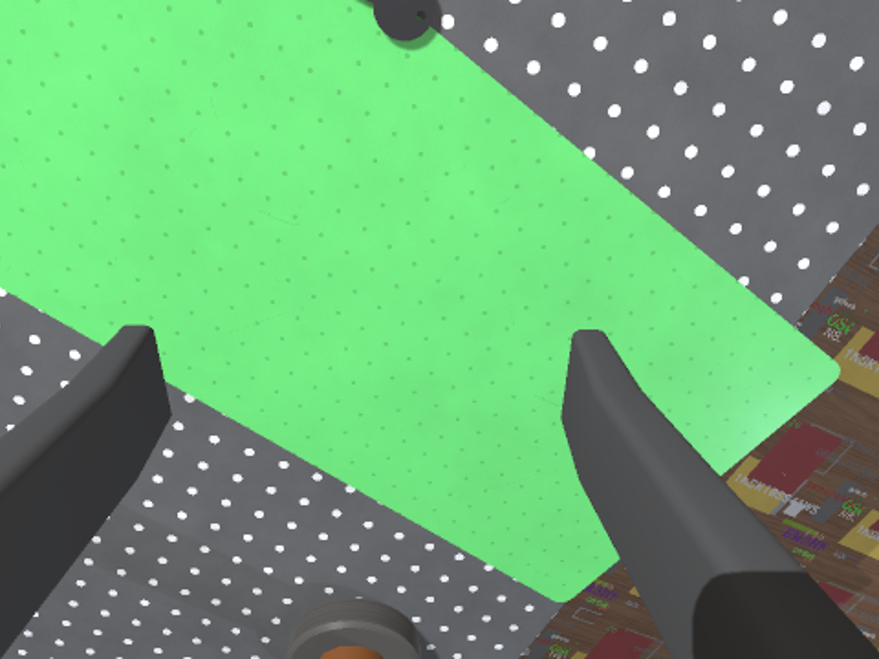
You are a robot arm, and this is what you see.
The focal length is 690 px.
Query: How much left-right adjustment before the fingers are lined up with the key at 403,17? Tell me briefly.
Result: Approximately 0.1 in right.
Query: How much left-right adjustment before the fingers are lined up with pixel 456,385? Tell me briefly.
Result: Approximately 1.2 in right.
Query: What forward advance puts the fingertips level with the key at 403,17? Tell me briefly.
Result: Approx. 8.3 in.
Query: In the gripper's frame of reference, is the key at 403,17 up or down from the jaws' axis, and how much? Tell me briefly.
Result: 1.6 in up relative to the gripper axis.
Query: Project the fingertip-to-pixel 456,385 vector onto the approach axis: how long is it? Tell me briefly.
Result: Estimated 8.1 in.
